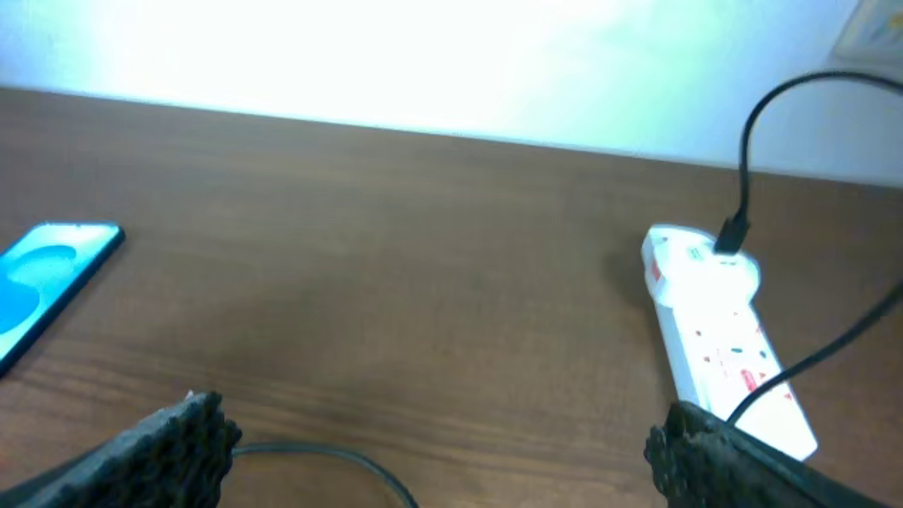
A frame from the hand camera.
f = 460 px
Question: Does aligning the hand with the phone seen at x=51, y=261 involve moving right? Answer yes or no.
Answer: no

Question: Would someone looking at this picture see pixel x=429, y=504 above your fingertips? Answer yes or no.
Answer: no

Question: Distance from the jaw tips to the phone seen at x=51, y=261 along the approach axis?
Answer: 244 millimetres

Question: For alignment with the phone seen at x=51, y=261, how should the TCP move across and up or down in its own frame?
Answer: 311 millimetres to the left; 82 millimetres down

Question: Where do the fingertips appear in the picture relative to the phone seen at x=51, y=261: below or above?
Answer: below

